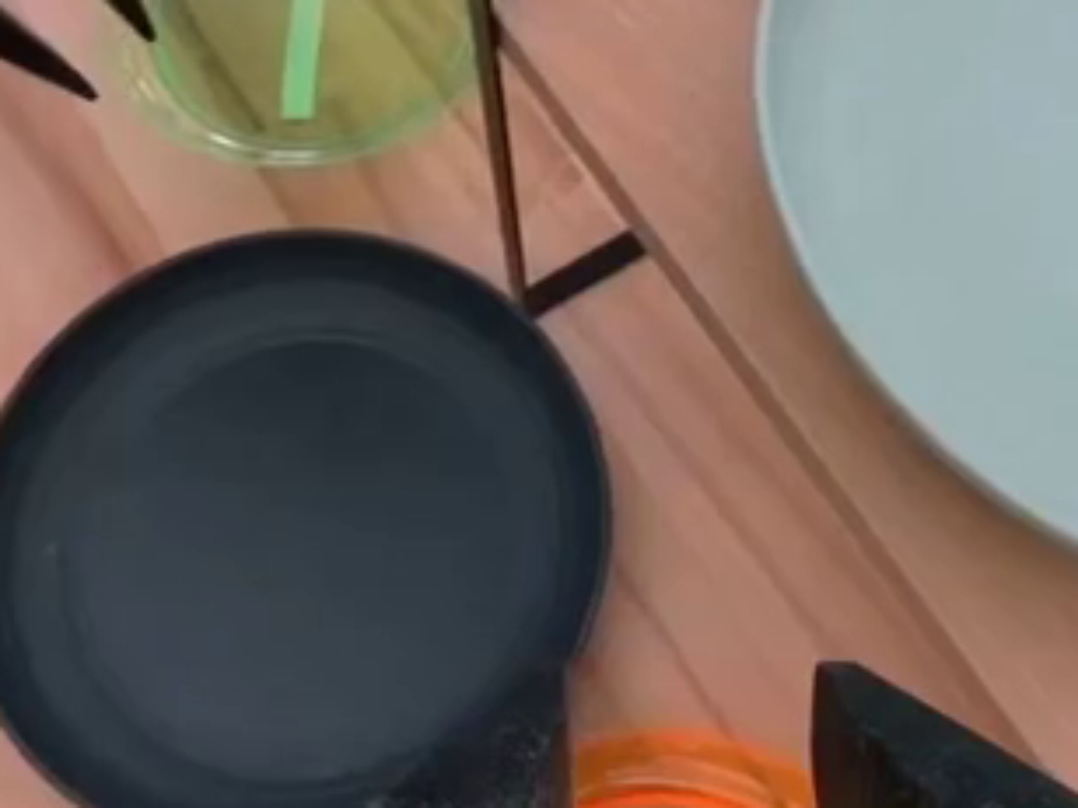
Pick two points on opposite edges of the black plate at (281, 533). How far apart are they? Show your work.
True size ≈ 19.7 cm
Edge pixels: (1, 719), (540, 335)
Size in pixels = √((540 - 1)² + (719 - 335)²) = 662 px
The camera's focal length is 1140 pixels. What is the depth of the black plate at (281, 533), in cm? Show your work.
Distance = focal length × true size / size in pixels = 1140 × 19.7 / 662 = 33.9 cm
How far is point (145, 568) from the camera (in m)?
0.36
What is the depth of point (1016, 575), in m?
0.21
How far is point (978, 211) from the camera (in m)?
0.23
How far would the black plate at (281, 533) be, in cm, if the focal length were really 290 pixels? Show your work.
Distance = focal length × true size / size in pixels = 290 × 19.7 / 662 = 8.6 cm
